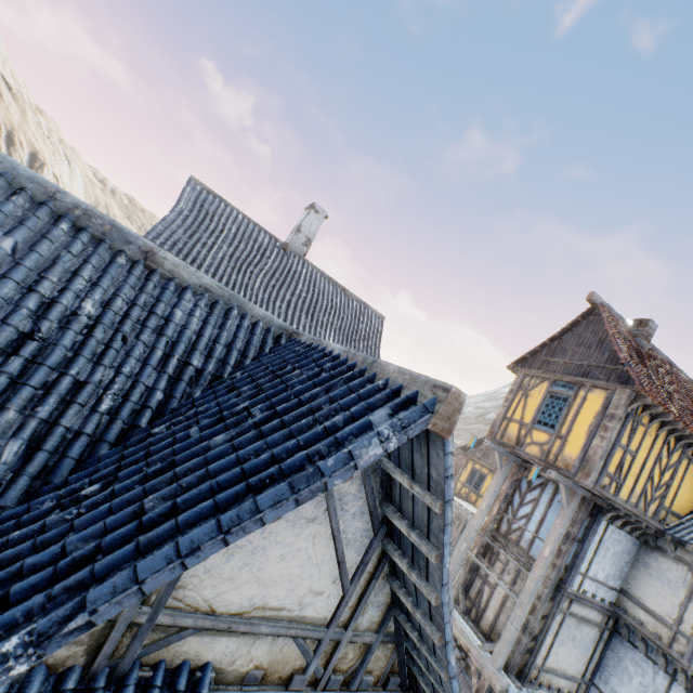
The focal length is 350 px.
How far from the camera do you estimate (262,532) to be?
2.76 m

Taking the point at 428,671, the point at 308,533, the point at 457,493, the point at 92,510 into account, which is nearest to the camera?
the point at 92,510

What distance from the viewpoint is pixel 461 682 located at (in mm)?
10797

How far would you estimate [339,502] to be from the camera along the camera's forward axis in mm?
3053

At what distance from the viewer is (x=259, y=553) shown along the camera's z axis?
2773 millimetres

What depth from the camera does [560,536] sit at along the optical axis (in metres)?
10.5

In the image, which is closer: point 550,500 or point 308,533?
point 308,533

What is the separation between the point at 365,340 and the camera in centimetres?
1575

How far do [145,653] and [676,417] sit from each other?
43.3ft

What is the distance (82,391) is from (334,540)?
256 centimetres

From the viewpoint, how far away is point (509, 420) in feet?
42.0

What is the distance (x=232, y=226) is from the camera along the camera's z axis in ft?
42.9

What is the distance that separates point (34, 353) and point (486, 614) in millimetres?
14873

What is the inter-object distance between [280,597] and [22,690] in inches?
64.6

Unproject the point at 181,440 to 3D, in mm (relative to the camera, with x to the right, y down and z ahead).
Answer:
(-1335, 757, 2801)

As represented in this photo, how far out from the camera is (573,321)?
12492 mm

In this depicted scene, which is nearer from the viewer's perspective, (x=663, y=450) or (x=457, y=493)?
(x=663, y=450)

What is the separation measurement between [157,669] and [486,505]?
12.9m

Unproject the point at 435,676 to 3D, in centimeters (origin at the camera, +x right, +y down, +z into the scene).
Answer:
(82, 304, 320)

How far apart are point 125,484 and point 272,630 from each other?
5.84 feet

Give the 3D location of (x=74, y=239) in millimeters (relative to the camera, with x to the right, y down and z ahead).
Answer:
(-2760, -1081, 3512)

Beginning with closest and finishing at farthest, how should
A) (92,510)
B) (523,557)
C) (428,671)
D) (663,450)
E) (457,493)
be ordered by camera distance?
(92,510) → (428,671) → (663,450) → (523,557) → (457,493)

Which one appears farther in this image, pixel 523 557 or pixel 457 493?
pixel 457 493
